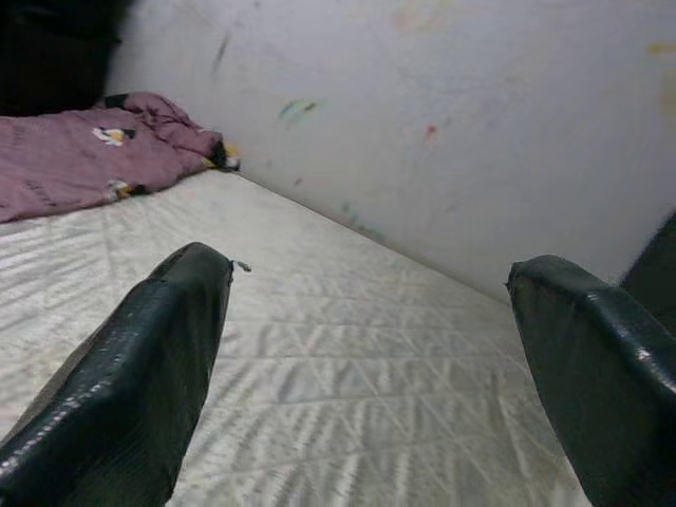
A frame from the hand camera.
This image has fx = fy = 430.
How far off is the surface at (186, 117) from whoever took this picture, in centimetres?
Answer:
Approximately 139.5 centimetres.
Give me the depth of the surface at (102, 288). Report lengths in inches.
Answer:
About 26.6 inches from the camera.
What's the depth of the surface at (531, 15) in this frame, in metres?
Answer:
About 1.130 metres from the camera.
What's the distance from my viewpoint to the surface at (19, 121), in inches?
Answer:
Approximately 40.8 inches.
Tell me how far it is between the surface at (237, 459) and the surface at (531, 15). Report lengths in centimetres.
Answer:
My estimate is 122.8 centimetres.
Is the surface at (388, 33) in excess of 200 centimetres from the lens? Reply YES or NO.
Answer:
NO.
